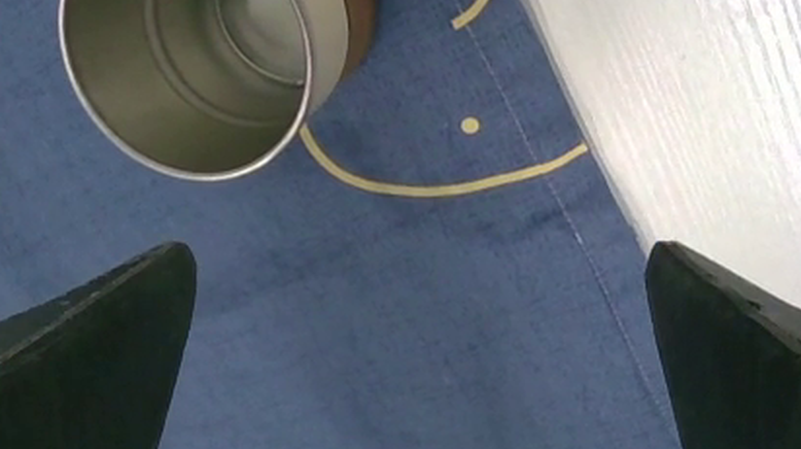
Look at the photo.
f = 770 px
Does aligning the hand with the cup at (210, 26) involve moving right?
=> no
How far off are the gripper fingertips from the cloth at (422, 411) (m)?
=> The fingertips are 0.206 meters from the cloth at (422, 411).
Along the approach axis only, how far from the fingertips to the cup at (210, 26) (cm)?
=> The cup at (210, 26) is 13.4 centimeters ahead.
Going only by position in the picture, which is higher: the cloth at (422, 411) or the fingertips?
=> In the picture, the fingertips appear higher than the cloth at (422, 411).
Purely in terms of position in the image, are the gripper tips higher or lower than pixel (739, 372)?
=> The gripper tips are higher in the image.
